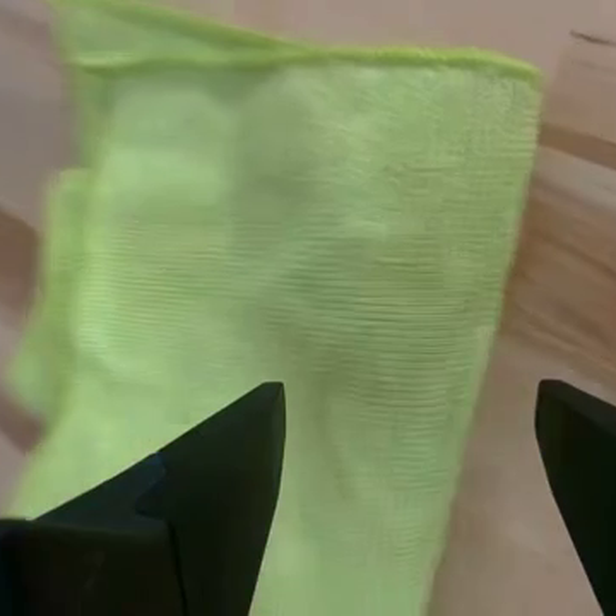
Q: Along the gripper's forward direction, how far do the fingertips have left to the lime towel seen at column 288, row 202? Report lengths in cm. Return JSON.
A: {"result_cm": 5.8}
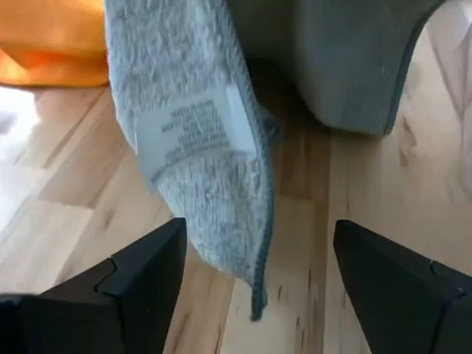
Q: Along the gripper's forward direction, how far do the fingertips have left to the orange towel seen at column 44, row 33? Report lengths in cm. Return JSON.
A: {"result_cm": 15.1}
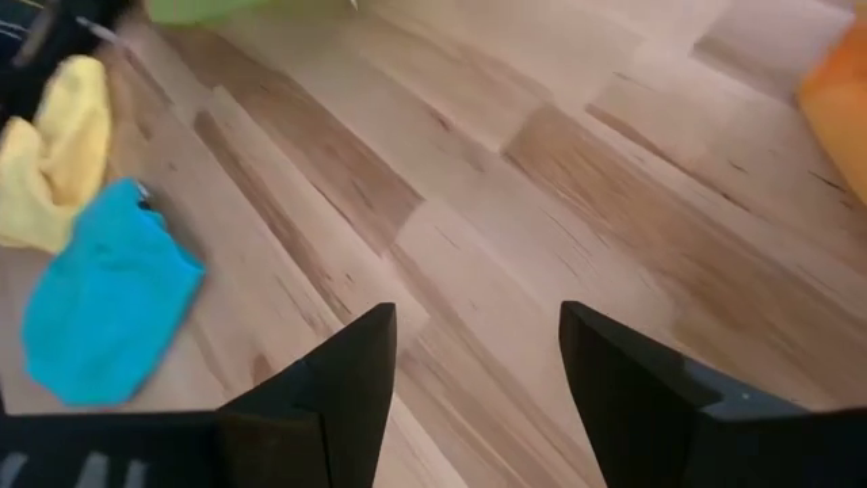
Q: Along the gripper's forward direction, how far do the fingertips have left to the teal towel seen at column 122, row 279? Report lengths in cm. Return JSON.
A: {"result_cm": 19.8}
